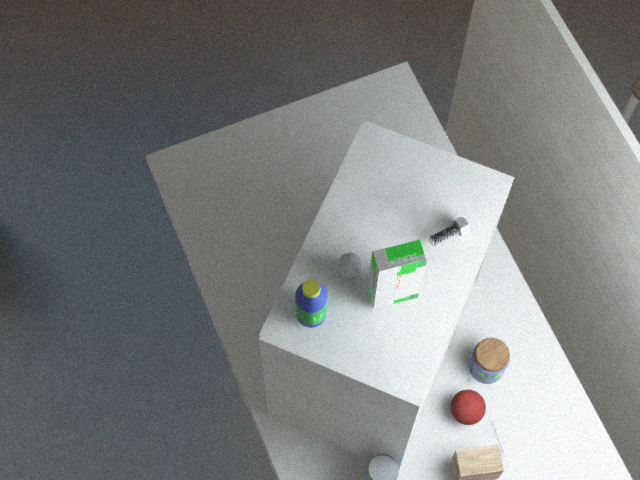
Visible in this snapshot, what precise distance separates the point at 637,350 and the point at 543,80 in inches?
25.69

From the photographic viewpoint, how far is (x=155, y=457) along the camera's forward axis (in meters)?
3.363

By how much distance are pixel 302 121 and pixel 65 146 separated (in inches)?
52.03

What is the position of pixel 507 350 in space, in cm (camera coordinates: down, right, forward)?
(23.8, 40.3, 241.5)

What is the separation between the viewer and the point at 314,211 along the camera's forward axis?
2.655m

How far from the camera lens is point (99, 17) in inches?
157.85

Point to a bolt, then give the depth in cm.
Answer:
(452, 230), 204.6 cm

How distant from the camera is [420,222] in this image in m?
2.078

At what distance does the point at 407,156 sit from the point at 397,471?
64.7 centimetres

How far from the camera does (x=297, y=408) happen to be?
7.505ft

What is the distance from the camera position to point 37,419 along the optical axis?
3407 mm

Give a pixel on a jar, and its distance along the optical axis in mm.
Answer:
(489, 360), 2405 mm

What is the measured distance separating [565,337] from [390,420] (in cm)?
104.3

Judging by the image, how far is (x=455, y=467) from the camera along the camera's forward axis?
7.787 feet

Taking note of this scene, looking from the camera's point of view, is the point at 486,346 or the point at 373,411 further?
the point at 486,346

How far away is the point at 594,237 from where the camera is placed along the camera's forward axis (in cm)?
256.4

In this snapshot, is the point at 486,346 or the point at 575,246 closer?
the point at 486,346

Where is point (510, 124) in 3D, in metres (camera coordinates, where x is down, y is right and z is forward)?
(-0.288, 0.475, 2.800)
